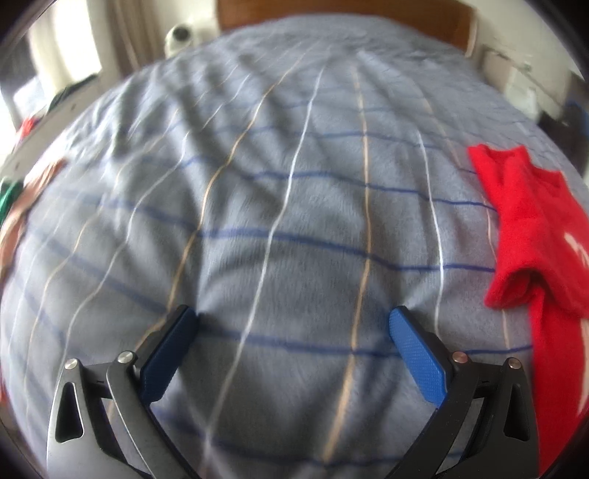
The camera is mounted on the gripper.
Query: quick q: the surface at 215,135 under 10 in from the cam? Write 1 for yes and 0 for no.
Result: 1
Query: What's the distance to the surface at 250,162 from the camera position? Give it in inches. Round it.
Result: 5 in
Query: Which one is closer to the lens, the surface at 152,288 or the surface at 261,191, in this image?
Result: the surface at 152,288
